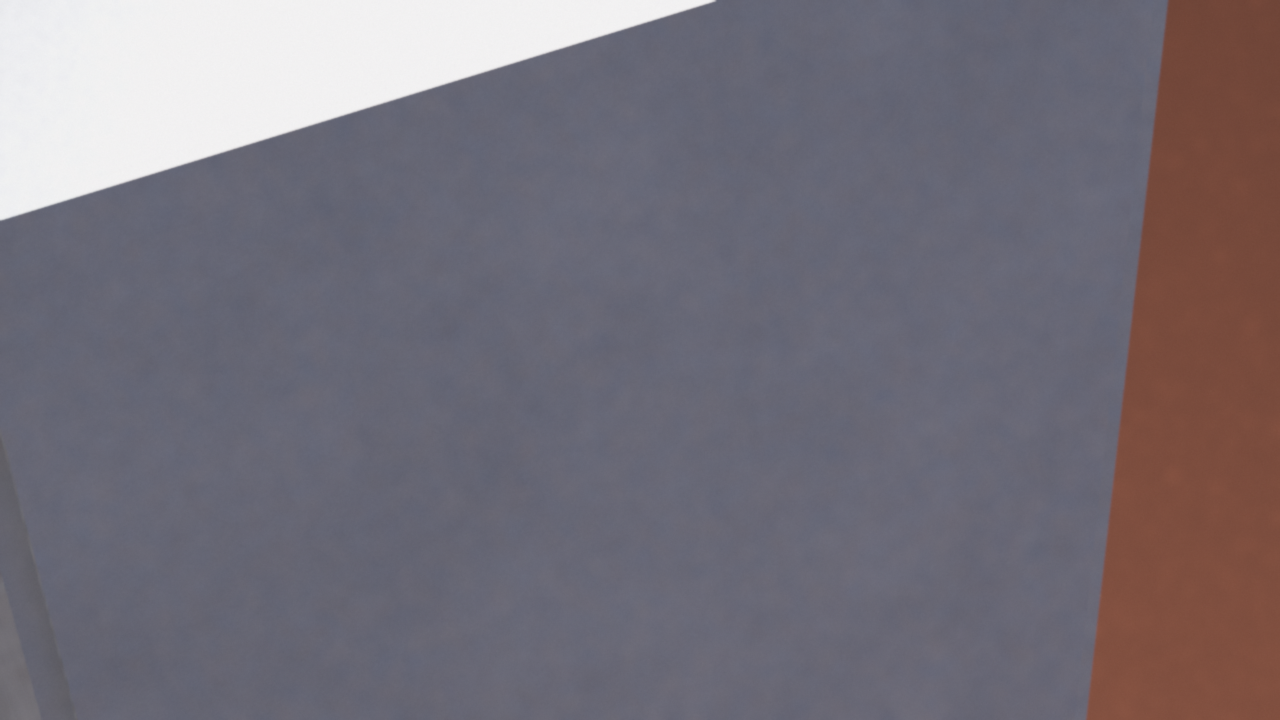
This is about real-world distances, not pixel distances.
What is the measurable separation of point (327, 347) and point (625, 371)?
7.2 cm

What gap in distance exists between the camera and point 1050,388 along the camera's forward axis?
0.62 metres

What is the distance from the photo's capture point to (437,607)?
22.47 inches

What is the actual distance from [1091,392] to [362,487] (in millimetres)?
191

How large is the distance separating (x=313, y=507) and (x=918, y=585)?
0.18 m

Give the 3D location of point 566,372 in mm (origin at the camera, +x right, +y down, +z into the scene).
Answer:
(-15, 3, 546)

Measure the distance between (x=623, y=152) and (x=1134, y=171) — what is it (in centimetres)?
13.6

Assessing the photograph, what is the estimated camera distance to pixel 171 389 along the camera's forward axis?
501 mm

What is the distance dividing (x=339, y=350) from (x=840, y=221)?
114 mm

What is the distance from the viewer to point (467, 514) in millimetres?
558

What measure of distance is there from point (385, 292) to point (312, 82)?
0.151 feet

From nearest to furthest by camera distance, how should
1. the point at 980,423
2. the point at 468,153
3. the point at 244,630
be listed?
the point at 468,153 → the point at 244,630 → the point at 980,423

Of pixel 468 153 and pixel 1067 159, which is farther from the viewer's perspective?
pixel 1067 159

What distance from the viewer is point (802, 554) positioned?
617 mm

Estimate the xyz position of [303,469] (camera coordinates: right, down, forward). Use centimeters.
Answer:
(-6.8, 2.2, 52.9)

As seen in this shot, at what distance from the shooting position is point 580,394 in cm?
55.2

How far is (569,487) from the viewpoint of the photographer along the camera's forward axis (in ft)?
1.86

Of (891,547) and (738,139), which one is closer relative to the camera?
(738,139)

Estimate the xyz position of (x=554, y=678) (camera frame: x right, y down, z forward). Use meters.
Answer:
(-0.020, 0.073, 0.603)

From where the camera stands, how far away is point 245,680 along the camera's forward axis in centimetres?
55.7

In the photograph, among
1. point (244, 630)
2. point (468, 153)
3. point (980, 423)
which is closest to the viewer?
point (468, 153)

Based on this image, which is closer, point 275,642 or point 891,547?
point 275,642

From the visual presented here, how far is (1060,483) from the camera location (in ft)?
2.12
